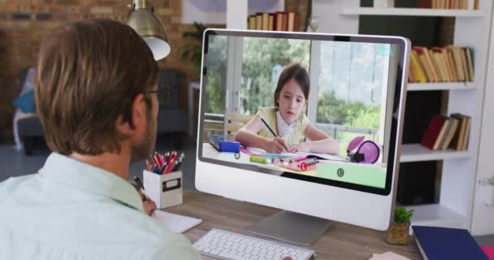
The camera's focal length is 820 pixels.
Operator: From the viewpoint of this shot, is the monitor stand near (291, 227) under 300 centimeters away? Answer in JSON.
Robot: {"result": true}
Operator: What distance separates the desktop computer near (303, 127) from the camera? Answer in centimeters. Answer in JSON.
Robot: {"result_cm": 198.0}
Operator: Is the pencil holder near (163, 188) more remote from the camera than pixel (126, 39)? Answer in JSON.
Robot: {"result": true}
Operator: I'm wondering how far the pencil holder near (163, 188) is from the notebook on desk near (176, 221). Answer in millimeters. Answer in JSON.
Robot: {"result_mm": 139}
